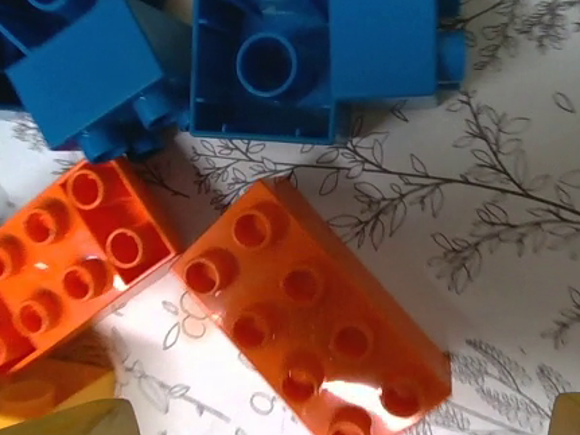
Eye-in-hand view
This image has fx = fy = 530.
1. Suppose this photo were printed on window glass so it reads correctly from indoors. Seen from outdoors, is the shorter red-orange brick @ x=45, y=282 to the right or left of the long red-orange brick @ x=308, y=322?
right
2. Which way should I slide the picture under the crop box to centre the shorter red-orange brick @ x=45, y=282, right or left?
right
